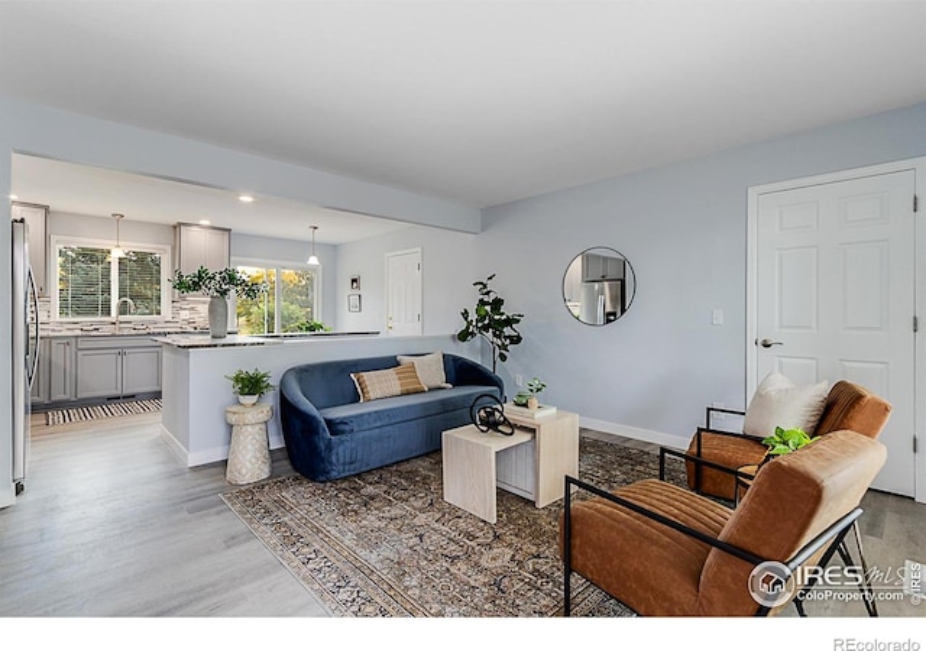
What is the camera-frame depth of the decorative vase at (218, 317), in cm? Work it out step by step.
Edge pixels: (218, 295), (218, 338)
Physical size across the view: about 38.3 cm
Apparent size = 338 - 295 = 43 px
Focal length: about 450 px
Depth = focal length * physical size / apparent size = 450 * 38.3 / 43 = 400.8 cm
